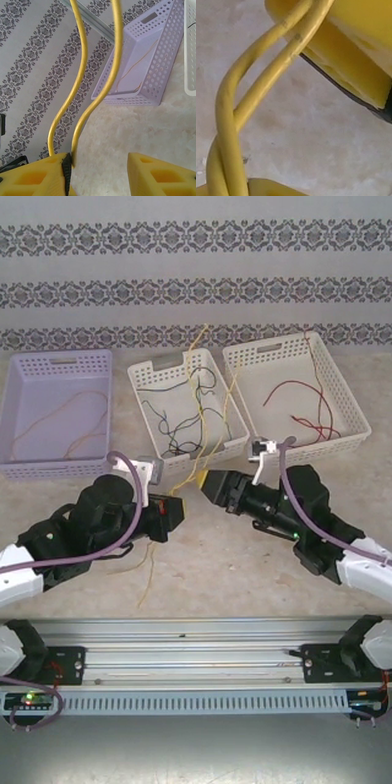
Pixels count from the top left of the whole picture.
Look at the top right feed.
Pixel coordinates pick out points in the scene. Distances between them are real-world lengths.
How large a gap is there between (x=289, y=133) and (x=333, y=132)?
66mm

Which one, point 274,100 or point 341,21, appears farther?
point 274,100

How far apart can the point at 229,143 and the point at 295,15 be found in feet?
0.105

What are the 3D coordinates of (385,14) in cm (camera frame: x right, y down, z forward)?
(1.8, -1.7, 8.3)

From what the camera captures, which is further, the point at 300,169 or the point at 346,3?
the point at 300,169

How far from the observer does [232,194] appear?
0.224 ft

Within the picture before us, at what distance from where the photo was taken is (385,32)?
8.3 cm

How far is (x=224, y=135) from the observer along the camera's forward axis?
0.230 feet

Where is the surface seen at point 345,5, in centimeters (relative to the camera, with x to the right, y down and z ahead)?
(1.1, -2.0, 8.6)

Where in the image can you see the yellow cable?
[262,74]

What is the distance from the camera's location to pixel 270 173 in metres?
0.382

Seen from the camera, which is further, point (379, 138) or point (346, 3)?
point (379, 138)

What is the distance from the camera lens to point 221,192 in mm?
67

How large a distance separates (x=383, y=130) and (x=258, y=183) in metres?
0.449

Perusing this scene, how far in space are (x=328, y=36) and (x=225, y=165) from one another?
7.3 centimetres

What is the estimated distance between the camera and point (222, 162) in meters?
0.070

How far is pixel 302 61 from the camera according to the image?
18.43 inches

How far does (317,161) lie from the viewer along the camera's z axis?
426 millimetres
